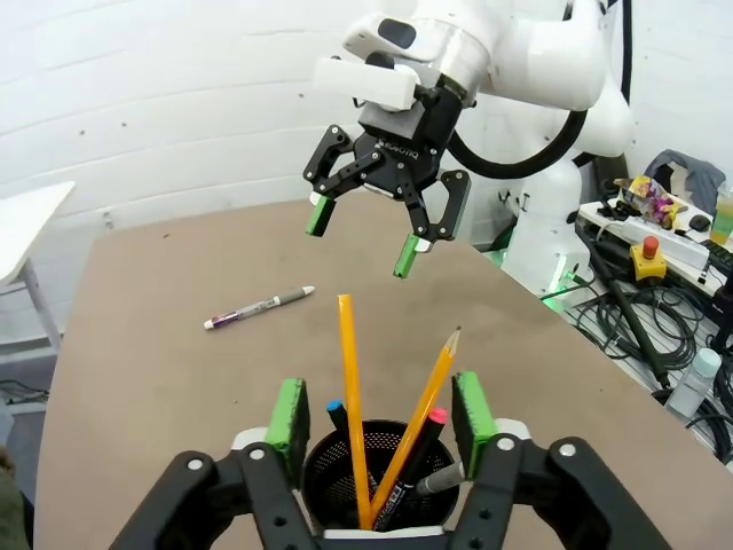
Which sits closer to the camera, the point at (352, 193) or the point at (142, 193), in this frame? point at (352, 193)
farther from camera: the point at (507, 269) or the point at (299, 48)? point at (299, 48)
How far into the scene is the point at (92, 96), counting from the camera in m? 1.10
